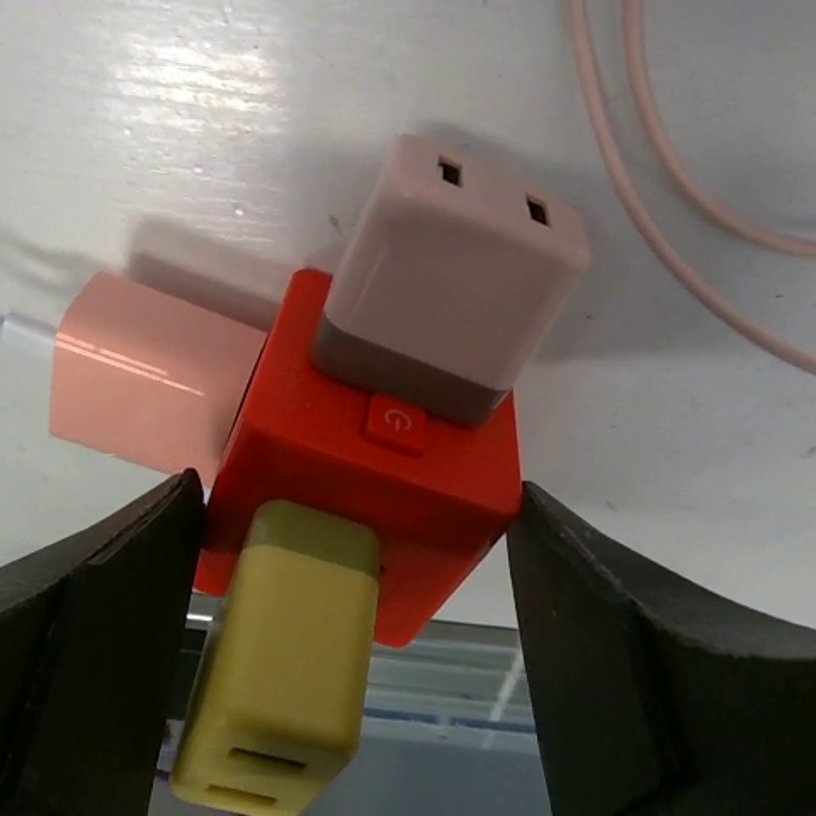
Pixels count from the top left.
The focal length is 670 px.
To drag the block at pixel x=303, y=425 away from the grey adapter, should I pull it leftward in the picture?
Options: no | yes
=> yes
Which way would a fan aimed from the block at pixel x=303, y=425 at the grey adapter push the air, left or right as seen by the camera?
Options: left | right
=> right
